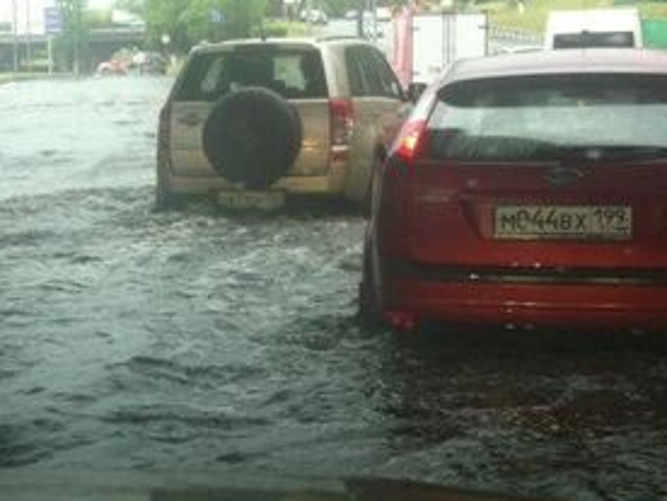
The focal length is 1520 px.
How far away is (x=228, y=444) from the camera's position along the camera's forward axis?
587 centimetres

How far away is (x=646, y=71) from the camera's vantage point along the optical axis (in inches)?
285

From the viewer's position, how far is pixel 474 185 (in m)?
7.07

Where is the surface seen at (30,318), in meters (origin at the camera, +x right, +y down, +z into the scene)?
(-1.81, 0.40, 8.96)

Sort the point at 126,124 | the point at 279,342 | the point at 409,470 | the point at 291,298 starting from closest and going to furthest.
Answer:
1. the point at 409,470
2. the point at 279,342
3. the point at 291,298
4. the point at 126,124

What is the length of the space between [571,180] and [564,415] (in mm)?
1155

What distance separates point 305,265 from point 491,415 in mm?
4695

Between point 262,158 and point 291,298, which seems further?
point 262,158

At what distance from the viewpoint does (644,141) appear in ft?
23.1

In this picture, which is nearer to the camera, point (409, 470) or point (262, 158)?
point (409, 470)

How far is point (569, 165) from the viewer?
699 cm

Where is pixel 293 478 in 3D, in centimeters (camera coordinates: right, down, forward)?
(-8, 47, 315)

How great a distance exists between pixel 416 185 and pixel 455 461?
1.87m

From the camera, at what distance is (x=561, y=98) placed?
285 inches

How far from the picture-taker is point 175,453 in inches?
226

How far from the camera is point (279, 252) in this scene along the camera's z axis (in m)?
11.6

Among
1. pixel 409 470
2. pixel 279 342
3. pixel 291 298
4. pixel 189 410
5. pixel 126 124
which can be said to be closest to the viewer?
pixel 409 470

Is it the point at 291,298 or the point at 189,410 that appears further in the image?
the point at 291,298

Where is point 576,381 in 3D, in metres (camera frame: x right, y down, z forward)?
(1.10, 0.60, 7.04)

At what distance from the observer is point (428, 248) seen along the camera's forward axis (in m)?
7.11

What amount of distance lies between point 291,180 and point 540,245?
6.56 metres

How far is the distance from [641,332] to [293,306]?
2467 mm

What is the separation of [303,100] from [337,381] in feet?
22.4
